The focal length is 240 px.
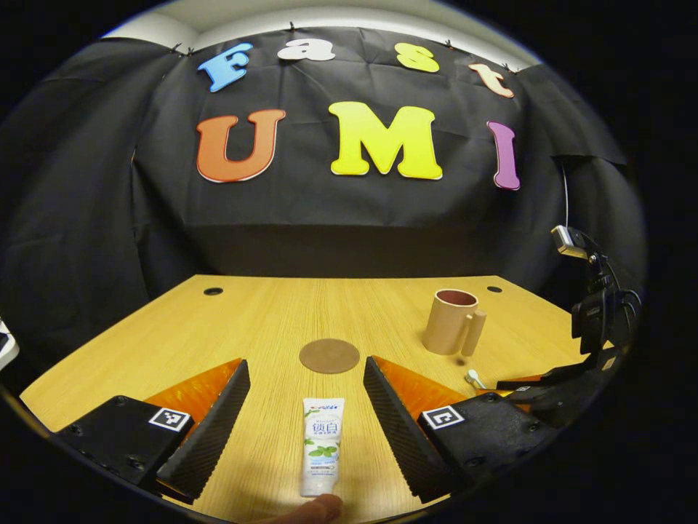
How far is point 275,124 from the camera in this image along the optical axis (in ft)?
1.839

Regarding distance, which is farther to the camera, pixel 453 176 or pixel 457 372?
pixel 453 176

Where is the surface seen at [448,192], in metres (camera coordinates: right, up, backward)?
(0.324, 0.248, -0.666)

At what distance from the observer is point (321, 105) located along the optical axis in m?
0.567

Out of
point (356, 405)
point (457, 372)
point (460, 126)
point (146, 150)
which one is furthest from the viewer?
point (460, 126)

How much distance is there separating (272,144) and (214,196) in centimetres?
24.4

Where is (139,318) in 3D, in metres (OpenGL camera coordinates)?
(-0.415, -0.131, -0.314)

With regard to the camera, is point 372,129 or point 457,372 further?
point 372,129

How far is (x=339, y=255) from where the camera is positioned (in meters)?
0.659

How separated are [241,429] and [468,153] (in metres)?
0.945

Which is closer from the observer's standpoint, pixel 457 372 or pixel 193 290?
pixel 457 372

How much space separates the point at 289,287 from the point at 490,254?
0.682 metres

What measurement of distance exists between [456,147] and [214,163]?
0.784 meters

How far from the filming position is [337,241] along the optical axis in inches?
25.54

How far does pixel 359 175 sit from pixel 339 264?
300 millimetres

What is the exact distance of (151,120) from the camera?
16.44 inches

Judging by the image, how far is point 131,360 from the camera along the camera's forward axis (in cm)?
19.8

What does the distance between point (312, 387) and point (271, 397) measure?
0.052 m

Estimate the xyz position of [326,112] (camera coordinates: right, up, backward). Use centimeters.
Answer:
(-4.4, 52.0, -57.4)

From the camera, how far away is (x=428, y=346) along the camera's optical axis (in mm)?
334

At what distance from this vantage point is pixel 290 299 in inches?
19.73

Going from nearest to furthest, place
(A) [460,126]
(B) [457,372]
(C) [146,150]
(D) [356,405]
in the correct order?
(D) [356,405] < (B) [457,372] < (C) [146,150] < (A) [460,126]

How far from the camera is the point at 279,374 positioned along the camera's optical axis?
260 mm
